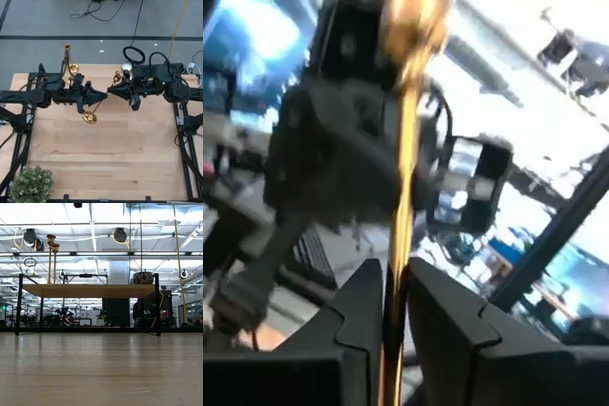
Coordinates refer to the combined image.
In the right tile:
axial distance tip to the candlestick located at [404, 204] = 0.7 centimetres.
